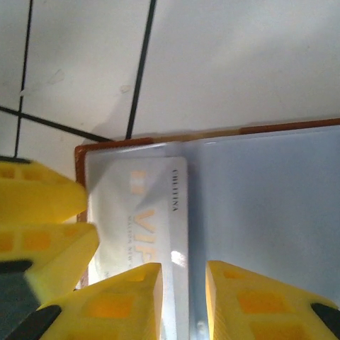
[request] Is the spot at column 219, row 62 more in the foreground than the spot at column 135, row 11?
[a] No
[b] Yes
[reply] [b]
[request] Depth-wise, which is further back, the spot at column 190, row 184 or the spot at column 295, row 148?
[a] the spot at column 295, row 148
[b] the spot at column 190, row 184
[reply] [b]
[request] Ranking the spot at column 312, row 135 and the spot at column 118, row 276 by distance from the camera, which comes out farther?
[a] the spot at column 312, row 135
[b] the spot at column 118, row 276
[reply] [a]
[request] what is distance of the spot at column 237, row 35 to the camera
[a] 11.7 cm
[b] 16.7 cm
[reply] [a]
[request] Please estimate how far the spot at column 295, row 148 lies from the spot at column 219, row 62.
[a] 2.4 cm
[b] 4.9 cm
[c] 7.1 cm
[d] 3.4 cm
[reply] [b]
